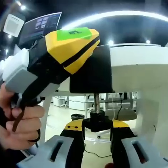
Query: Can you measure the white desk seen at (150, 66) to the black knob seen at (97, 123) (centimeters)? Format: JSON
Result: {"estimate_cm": 9.7}
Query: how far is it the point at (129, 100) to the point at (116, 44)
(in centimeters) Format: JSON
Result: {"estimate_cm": 259.5}
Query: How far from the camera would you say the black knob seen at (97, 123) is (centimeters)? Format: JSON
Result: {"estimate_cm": 8.7}
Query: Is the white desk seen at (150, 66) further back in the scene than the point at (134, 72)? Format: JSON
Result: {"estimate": false}
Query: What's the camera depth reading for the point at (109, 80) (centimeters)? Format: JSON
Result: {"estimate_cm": 6.8}
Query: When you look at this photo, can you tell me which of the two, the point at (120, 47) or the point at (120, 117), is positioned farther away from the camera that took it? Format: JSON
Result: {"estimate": "point at (120, 117)"}
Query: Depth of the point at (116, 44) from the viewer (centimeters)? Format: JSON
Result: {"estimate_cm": 262.8}
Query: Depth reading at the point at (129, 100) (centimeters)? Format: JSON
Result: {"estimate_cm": 105.6}
